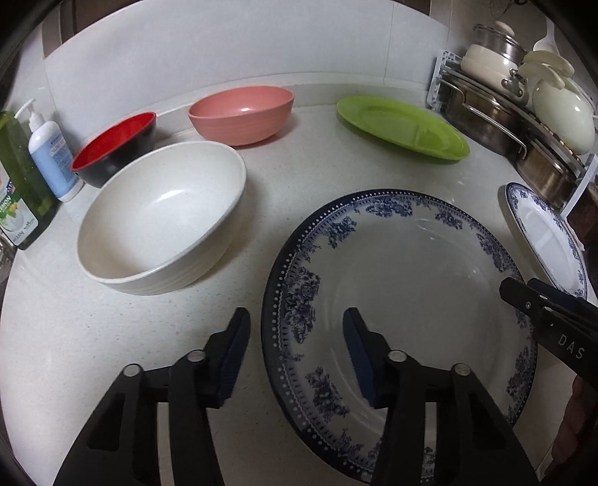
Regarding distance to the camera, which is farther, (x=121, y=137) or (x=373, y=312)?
(x=121, y=137)

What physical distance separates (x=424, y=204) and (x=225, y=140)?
8.29 inches

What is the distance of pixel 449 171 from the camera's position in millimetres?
236

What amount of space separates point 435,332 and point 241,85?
386 mm

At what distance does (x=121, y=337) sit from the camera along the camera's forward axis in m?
0.118

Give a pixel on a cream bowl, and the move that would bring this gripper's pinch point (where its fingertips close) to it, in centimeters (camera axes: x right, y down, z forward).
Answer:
(160,217), offset (-11.7, -6.7, 4.2)

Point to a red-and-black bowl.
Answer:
(116,150)

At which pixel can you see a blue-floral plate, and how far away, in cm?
[403,307], 13.5 cm

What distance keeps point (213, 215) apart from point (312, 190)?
3.46 inches

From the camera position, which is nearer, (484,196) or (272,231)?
(272,231)

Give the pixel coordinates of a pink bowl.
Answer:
(241, 114)

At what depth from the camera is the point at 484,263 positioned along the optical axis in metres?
0.147

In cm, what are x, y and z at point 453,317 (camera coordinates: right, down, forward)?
(10.9, 4.4, 12.8)

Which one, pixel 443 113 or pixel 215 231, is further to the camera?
pixel 443 113

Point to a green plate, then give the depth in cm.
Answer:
[401, 125], 29.8 cm

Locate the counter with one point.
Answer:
(74,337)

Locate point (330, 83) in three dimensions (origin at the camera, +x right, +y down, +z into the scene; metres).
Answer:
(0.059, -0.294, 0.312)

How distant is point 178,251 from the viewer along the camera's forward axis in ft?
0.522

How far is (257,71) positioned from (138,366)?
384 mm

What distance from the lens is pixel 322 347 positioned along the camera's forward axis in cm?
11.8

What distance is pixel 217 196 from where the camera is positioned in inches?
6.66

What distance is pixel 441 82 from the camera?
31.3cm

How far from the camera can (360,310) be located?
13.4cm
